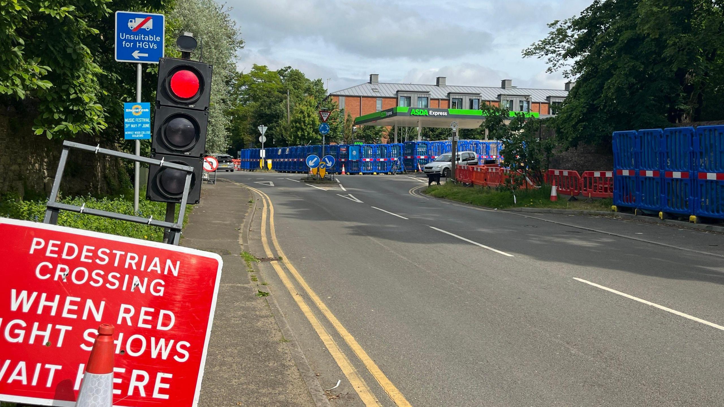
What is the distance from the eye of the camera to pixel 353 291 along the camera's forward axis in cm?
855

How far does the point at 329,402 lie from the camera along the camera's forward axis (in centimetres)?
478

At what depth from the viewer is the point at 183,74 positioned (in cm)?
611

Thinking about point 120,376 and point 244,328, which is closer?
point 120,376

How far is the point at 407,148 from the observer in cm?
5209

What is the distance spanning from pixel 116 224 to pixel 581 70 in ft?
67.1

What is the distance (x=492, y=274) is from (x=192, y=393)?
6481 millimetres

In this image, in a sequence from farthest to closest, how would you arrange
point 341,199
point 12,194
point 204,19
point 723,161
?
1. point 204,19
2. point 341,199
3. point 723,161
4. point 12,194

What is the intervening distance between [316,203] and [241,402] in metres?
18.1

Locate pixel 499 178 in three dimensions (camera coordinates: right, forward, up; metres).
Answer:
(5.98, 26.81, 1.10)

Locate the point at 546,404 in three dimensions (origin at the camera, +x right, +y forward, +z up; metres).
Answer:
(1.44, 4.78, -1.56)

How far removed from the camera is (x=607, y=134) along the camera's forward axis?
76.2ft

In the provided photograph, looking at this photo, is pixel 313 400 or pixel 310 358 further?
pixel 310 358

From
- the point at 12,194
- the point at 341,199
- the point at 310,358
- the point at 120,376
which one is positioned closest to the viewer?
the point at 120,376

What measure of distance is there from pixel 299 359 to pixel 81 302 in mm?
2230

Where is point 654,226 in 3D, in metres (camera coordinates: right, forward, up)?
(7.74, 16.28, -0.61)

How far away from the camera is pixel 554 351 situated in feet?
19.6

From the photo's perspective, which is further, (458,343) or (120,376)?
(458,343)

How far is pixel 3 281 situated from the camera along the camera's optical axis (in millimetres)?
3873

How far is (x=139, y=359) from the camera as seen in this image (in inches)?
156

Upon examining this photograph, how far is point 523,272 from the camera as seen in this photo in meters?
9.86

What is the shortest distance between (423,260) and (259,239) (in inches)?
173

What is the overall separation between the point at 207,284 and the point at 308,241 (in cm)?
900
